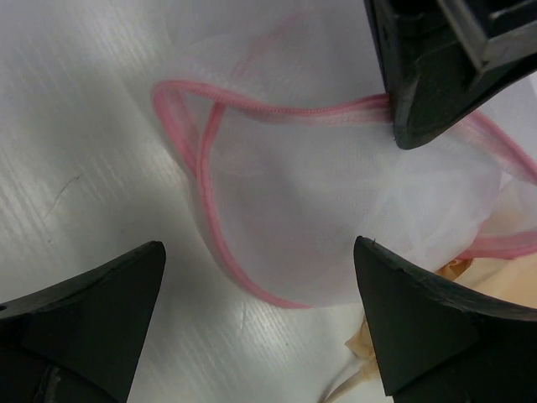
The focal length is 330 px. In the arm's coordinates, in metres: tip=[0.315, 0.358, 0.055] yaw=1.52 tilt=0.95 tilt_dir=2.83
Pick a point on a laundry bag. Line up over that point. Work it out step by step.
Laundry bag: pixel (273, 108)
Where the gripper would land: (244, 242)
Gap right in the image ~ 0.013 m
Gap up in the image ~ 0.069 m
Image right, in the arm's axes = (cos(yaw), sin(yaw)) = (cos(1.52), sin(1.52)) = (0.051, 0.999)
Image up, in the arm's axes = (-sin(yaw), cos(yaw)) = (-0.999, 0.051)
Move = gap right * image right + gap up * image up = 0.013 * (0.051, 0.999) + 0.069 * (-0.999, 0.051) = (-0.068, 0.017) m
New position = tip + move = (0.315, 0.358) + (-0.068, 0.017) = (0.247, 0.375) m
Length of the move = sqrt((-0.068)**2 + 0.017**2) = 0.070 m
Already lined up (within 0.02 m)? 0.070 >= 0.02, so no
